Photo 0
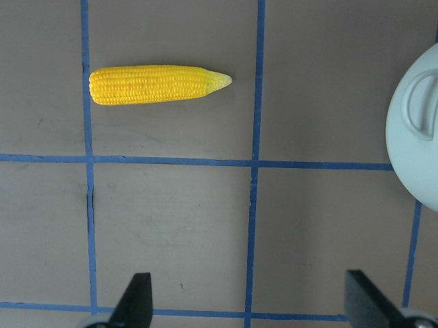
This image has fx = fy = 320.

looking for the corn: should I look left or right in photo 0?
Left.
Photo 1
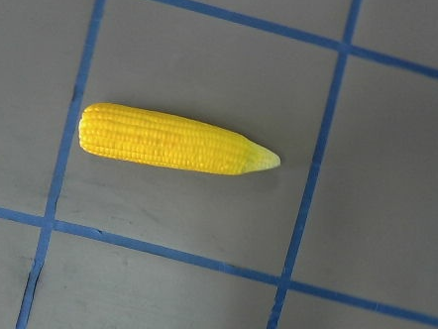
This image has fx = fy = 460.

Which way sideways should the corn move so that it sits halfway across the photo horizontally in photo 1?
Right.
